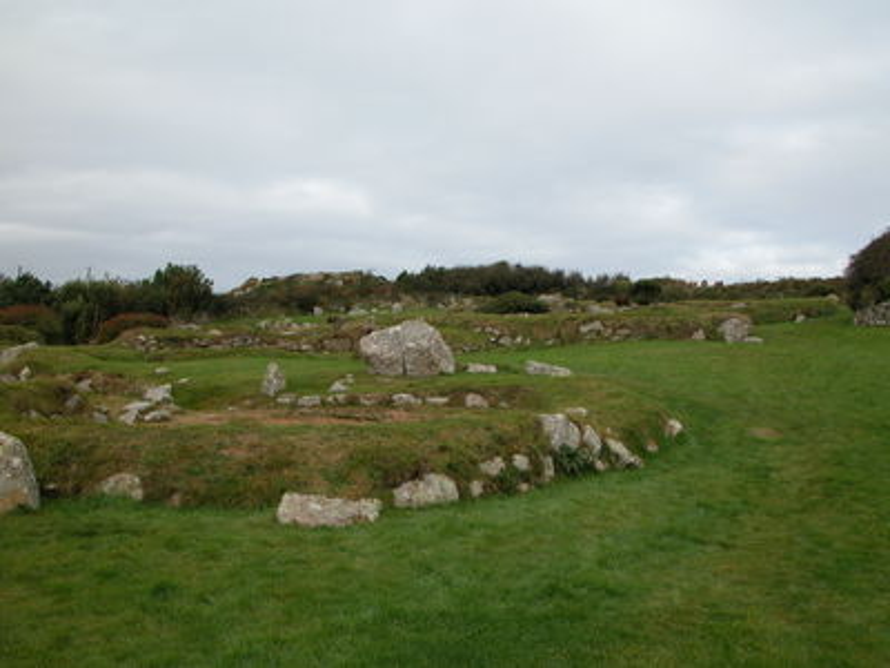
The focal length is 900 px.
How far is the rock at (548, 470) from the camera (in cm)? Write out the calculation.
Endpoints: (548, 455), (547, 483)
Real size ≈ 23.9 cm
Apparent size = √((548 − 547)² + (483 − 455)²) = 28 px
Depth = focal length × real size ÷ apparent size = 900 × 23.9 ÷ 28 = 768.2 cm
